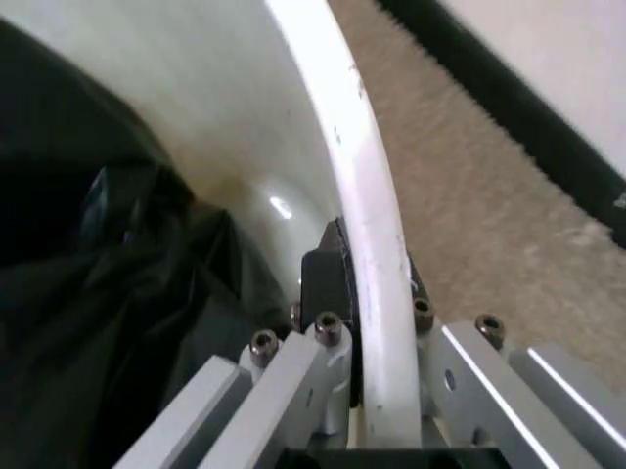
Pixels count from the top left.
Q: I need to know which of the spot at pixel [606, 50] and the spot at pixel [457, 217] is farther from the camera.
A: spot at pixel [457, 217]
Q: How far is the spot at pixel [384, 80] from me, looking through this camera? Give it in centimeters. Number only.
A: 36.0
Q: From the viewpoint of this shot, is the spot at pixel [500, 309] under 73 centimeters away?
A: Yep.
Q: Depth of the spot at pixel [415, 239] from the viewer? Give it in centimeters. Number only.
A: 34.0
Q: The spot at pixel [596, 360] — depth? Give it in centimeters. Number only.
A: 30.6
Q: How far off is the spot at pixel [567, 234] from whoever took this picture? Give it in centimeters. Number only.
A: 32.2
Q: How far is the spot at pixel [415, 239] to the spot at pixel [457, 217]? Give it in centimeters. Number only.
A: 4.8
